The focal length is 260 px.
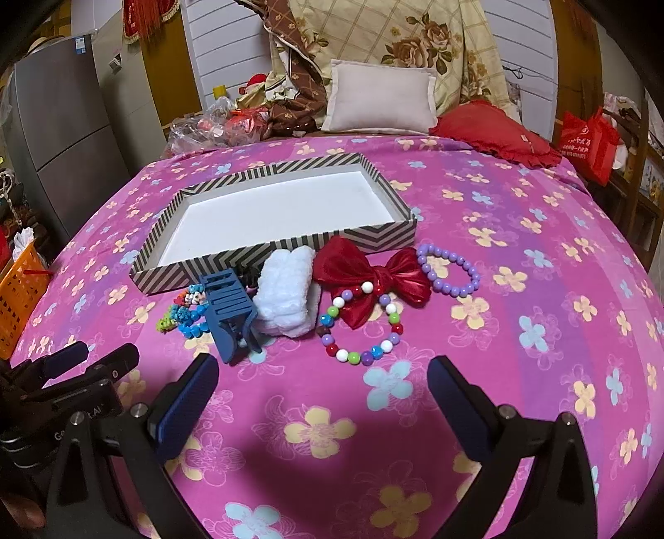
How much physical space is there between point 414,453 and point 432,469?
0.058 feet

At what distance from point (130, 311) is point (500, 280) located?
0.426 m

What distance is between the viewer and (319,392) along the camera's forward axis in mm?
170

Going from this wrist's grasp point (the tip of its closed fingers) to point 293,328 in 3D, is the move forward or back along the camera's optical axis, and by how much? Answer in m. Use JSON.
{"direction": "forward", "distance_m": 0.054}

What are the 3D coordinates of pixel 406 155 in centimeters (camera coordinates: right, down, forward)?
(17.9, -26.5, 45.7)

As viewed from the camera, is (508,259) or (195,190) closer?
(508,259)

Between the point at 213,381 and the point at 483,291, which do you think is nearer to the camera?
the point at 213,381

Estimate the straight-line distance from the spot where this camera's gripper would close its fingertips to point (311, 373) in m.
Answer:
0.060

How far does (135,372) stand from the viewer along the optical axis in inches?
7.55

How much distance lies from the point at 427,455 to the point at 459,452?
2.4 centimetres

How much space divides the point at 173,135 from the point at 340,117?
2.011 feet

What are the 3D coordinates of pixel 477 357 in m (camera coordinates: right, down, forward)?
(0.124, 0.059, 0.167)

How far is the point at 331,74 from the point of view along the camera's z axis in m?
0.760

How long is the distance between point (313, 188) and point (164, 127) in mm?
1369

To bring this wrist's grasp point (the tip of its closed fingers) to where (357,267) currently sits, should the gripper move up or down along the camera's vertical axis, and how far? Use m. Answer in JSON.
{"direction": "up", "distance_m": 0.050}

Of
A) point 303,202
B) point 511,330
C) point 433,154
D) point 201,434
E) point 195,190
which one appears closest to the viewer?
point 201,434

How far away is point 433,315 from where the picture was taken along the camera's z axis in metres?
0.201

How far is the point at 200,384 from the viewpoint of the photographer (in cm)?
8.9

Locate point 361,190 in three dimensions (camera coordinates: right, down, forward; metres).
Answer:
(0.062, -0.141, 0.362)

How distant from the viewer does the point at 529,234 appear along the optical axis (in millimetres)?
258

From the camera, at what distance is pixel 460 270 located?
0.232 metres

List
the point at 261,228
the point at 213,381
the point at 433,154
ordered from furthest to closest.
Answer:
the point at 433,154
the point at 261,228
the point at 213,381

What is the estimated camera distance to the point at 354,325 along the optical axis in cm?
20.2

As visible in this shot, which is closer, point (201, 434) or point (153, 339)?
point (201, 434)

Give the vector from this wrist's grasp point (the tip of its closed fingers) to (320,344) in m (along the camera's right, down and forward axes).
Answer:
(-0.001, 0.012, 0.068)

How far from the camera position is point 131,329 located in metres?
0.227

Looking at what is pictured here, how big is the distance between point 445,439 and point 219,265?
0.251 metres
